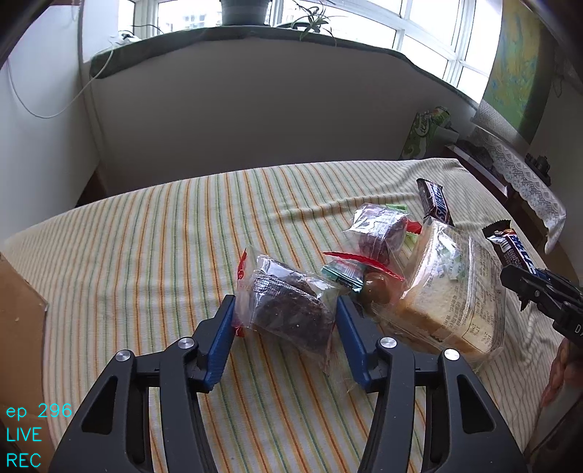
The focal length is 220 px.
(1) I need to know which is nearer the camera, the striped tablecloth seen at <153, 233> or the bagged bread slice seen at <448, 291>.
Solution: the bagged bread slice
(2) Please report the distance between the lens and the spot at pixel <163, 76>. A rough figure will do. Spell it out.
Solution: three hundred sixty-nine millimetres
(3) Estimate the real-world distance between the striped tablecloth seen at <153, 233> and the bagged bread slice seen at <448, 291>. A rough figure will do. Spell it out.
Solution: two hundred thirteen millimetres
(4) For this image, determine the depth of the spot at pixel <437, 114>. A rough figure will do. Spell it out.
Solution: six hundred seven millimetres
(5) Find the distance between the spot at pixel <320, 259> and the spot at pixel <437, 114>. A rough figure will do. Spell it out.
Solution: eight hundred sixty-four millimetres
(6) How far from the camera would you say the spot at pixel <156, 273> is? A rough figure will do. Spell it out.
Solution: one hundred thirty-four millimetres
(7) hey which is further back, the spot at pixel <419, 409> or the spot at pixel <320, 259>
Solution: the spot at pixel <320, 259>
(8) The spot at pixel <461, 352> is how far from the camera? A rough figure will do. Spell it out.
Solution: ninety-three millimetres
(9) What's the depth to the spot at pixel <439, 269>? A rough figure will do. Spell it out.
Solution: one hundred twenty-one millimetres
